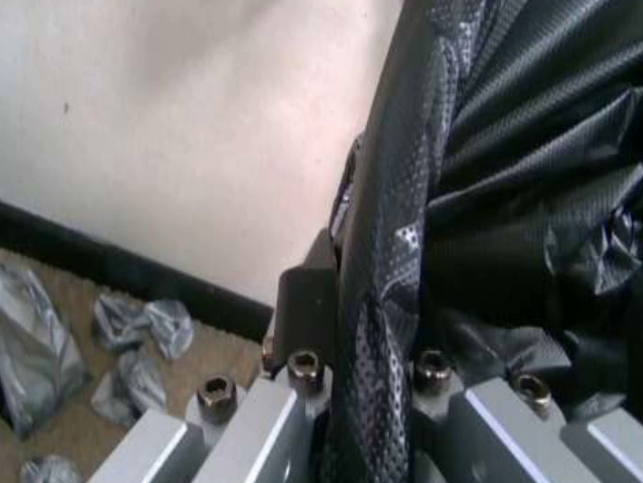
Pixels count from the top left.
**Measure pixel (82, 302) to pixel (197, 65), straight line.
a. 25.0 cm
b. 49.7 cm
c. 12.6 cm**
a

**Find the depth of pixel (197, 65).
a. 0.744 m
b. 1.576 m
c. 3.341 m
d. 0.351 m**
d

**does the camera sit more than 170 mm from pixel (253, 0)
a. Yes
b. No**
a

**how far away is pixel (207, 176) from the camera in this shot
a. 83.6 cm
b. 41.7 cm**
b

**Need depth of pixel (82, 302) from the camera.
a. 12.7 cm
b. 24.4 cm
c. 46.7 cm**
c

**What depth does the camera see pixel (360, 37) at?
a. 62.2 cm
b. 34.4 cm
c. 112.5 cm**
b

